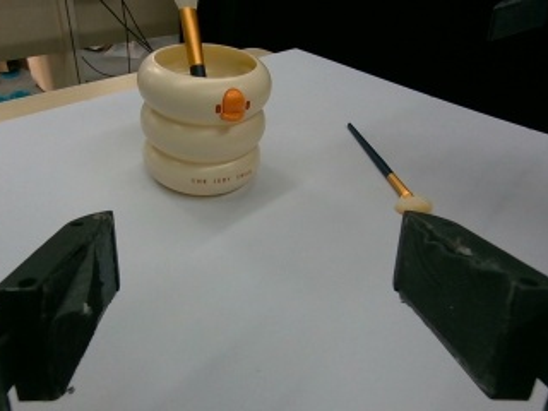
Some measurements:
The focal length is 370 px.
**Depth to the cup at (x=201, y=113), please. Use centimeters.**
25.8

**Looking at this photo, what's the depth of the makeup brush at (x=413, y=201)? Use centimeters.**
32.4

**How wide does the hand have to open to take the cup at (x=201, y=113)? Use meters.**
0.097

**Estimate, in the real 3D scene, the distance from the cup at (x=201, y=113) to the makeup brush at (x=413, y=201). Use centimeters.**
20.2

